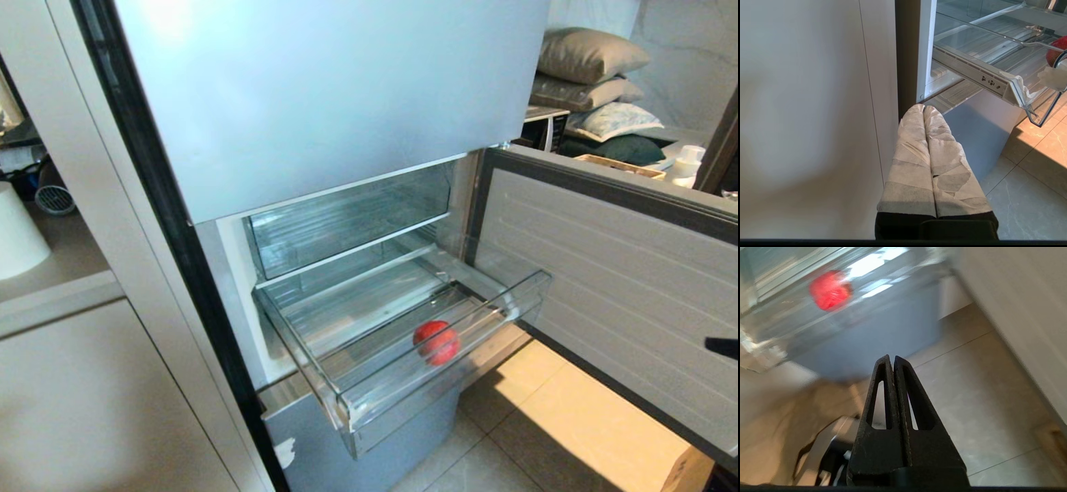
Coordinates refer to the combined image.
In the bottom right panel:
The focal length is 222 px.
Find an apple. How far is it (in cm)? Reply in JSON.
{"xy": [829, 289], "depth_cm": 41.6}
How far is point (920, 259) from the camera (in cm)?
43.6
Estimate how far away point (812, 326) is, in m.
0.45
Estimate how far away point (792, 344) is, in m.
0.47
